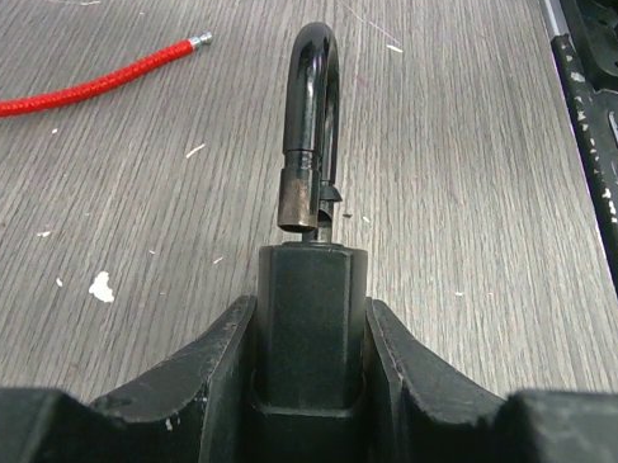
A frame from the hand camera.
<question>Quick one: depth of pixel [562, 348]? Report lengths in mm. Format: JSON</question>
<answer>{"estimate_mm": 179}</answer>
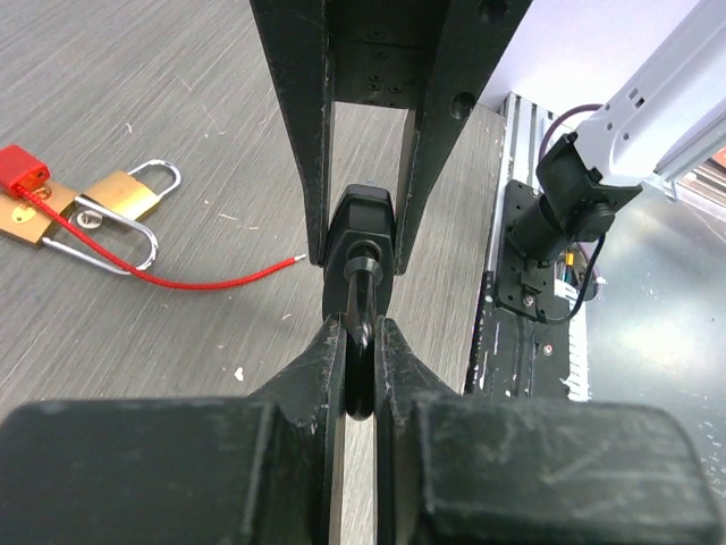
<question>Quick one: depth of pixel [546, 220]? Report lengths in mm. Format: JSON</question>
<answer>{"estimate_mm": 470}</answer>
